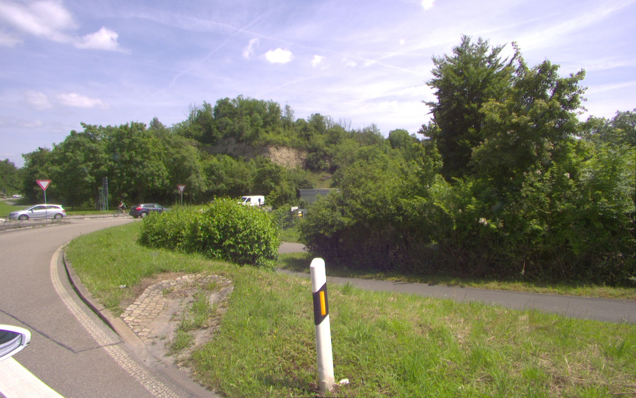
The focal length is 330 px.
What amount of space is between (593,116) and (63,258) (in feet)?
53.8

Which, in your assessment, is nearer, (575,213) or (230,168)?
(575,213)

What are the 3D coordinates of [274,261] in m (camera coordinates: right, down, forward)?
(-1.39, 1.69, 10.25)

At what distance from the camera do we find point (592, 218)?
917 cm

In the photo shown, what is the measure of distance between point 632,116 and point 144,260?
10851 centimetres

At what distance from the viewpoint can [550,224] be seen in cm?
995

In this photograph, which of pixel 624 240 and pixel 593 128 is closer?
pixel 624 240

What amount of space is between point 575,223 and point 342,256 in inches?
361

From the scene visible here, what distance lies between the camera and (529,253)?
10.0 metres

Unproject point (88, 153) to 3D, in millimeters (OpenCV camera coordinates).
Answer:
(-32409, -7068, 45882)

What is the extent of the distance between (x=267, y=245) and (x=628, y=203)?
9.74 metres

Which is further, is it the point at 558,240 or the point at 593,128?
the point at 593,128

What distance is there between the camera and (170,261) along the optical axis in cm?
670

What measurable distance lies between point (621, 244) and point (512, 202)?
2836 millimetres

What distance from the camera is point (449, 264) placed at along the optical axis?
1159 centimetres

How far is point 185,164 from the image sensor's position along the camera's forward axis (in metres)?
53.7

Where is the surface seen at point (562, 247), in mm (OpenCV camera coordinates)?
(7111, 1194, 9488)

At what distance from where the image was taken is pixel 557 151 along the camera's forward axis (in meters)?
11.2

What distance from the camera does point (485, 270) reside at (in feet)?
34.6

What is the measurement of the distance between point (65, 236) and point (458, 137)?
23606 mm

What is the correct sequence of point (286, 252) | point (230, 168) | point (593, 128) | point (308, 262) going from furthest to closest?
point (230, 168), point (286, 252), point (308, 262), point (593, 128)

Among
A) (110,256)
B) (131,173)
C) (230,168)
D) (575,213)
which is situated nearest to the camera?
(110,256)

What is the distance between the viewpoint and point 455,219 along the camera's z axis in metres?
10.9
